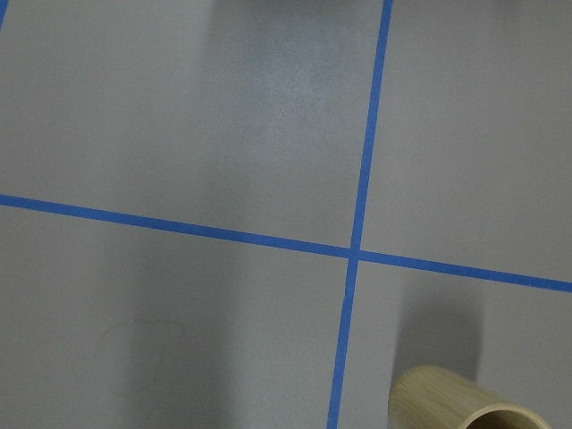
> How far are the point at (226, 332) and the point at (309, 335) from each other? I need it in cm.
7.9 centimeters or so.
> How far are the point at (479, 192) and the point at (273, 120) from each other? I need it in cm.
22.5 centimeters or so.
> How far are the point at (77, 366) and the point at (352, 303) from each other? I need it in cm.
26.5 centimeters or so.
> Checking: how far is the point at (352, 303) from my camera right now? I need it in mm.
About 404 millimeters from the camera.
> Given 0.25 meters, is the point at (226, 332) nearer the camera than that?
no
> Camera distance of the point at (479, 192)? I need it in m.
About 0.426 meters.
